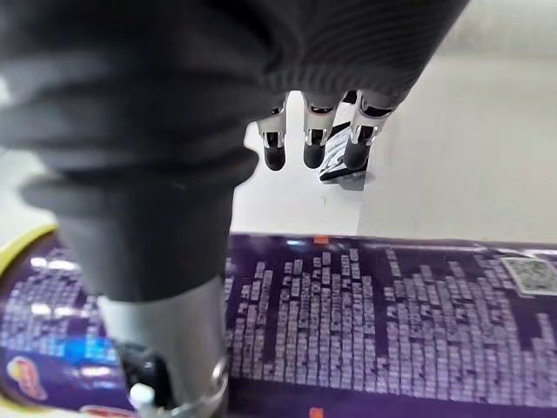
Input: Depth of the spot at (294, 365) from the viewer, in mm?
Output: 76
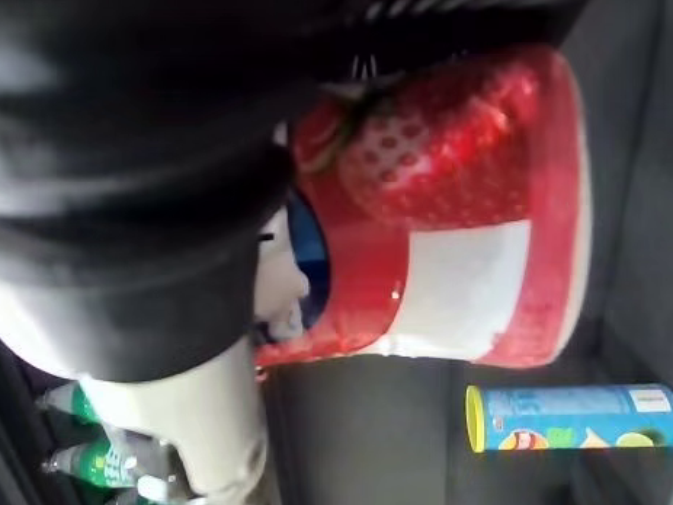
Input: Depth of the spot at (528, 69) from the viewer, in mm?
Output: 91
